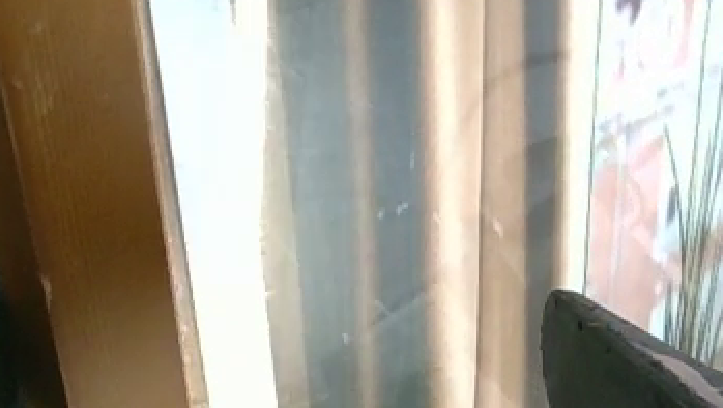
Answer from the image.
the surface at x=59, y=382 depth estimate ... 136 millimeters
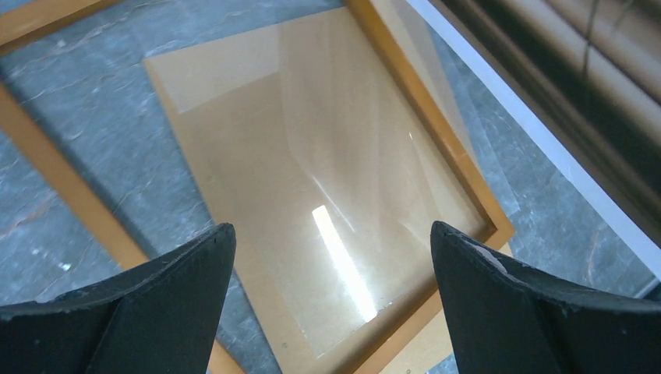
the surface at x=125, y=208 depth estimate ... 290 millimeters
